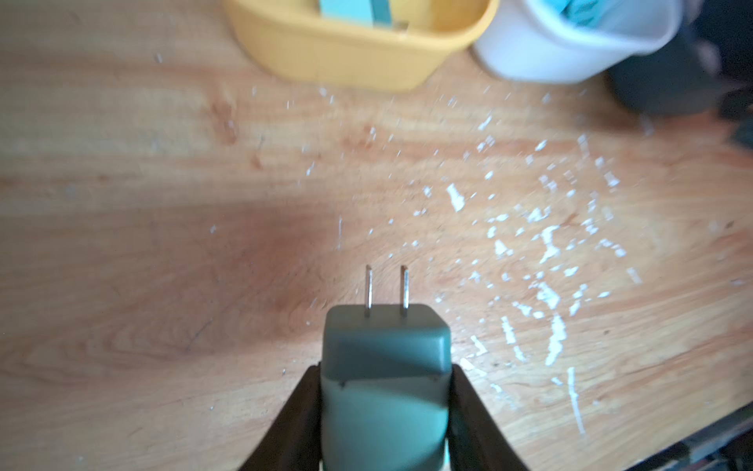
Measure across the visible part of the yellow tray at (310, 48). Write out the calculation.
Real size ≈ 12.5 cm
Edges: (243, 45), (467, 45)
Size in pixels = 467 - 243 = 224 px
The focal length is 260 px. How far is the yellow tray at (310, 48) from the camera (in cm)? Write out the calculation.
Depth = focal length * real size / size in pixels = 260 * 12.5 / 224 = 14.5 cm
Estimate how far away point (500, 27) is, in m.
0.185
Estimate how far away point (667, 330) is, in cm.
25.8
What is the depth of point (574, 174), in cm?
24.5
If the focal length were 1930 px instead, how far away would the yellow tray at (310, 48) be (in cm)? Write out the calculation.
Depth = focal length * real size / size in pixels = 1930 * 12.5 / 224 = 107.7 cm
